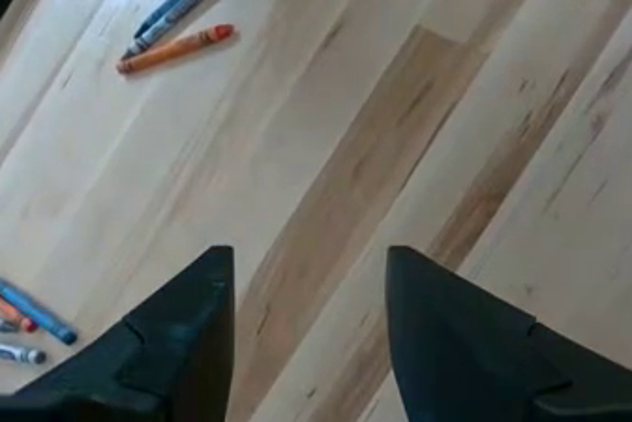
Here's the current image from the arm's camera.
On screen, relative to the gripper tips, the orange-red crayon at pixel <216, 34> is higher.
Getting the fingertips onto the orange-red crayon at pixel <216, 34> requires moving 3.9 centimeters to the left, 0.6 centimeters up and 28.9 centimeters forward.
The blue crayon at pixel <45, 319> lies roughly 32.0 centimeters from the fingertips.
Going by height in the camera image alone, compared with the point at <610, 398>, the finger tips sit higher.
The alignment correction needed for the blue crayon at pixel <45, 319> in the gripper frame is 14.7 centimeters to the left and 16.4 centimeters down.
